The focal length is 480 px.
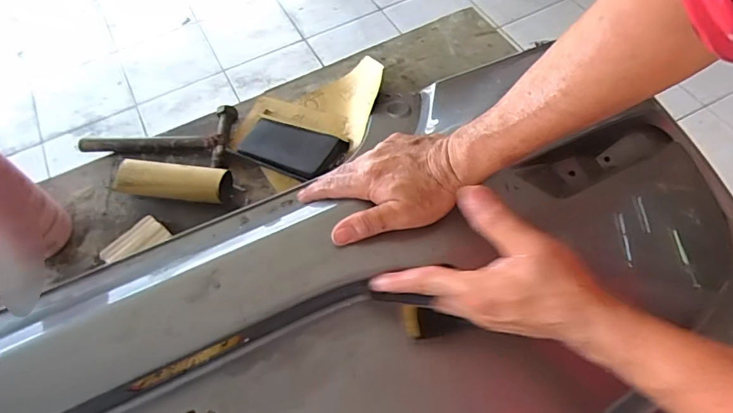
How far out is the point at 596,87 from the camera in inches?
12.93

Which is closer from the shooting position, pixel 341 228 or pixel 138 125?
pixel 341 228

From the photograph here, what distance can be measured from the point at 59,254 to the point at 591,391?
2.009 feet

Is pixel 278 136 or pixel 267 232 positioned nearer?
pixel 267 232

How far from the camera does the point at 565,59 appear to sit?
0.341 metres

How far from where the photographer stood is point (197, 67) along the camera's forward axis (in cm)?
162.9

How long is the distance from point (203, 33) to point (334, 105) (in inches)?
45.22

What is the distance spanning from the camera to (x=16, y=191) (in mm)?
535

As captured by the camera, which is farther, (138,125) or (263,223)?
(138,125)

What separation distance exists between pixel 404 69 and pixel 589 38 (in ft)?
1.375

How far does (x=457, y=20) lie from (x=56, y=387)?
70.3cm

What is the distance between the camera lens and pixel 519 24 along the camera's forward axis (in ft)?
5.379

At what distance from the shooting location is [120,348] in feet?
1.277

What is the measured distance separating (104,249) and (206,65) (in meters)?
1.195

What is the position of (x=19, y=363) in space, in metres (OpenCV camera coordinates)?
(-0.274, 0.124, 0.381)

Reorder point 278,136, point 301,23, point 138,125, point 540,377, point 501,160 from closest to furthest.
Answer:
point 501,160
point 540,377
point 278,136
point 138,125
point 301,23

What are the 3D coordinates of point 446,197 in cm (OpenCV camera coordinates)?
(7.0, -0.8, 42.2)

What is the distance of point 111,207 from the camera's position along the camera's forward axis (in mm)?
623

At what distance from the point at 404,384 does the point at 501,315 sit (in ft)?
0.406

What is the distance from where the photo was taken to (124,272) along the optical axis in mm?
500

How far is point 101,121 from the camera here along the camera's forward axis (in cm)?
149.0

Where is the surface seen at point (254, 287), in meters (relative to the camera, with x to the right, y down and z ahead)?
(-0.095, 0.069, 0.408)

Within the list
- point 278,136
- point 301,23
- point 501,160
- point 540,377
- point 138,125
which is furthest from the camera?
point 301,23
